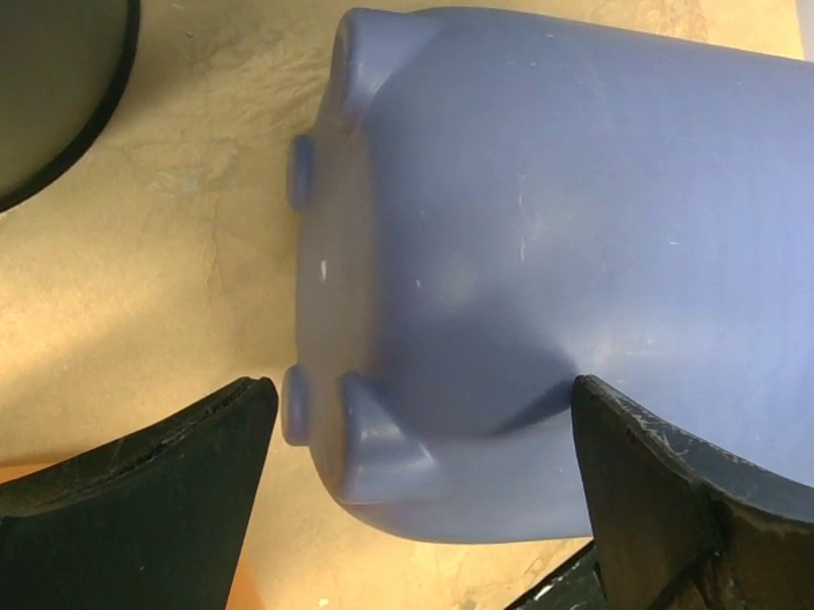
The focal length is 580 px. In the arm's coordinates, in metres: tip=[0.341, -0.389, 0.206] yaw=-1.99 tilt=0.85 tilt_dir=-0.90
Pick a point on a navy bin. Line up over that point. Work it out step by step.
Navy bin: pixel (697, 222)
Going straight down, the gripper lands at: (420, 386)
Gap right in the image ≈ 0.073 m
Gap up in the image ≈ 0.042 m
Image right, in the arm's axes = (cos(yaw), sin(yaw)) = (cos(-1.99), sin(-1.99)) = (-0.407, -0.913)
Image up, in the arm's axes = (-sin(yaw), cos(yaw)) = (0.913, -0.407)
Move = gap right * image right + gap up * image up = 0.073 * (-0.407, -0.913) + 0.042 * (0.913, -0.407) = (0.009, -0.084) m
Goal = tip + move = (0.341, -0.389) + (0.009, -0.084) = (0.350, -0.473) m
Length of the move = sqrt(0.009^2 + (-0.084)^2) = 0.084 m
Lined up before the move (within 0.02 m)? 0.084 >= 0.02, so no
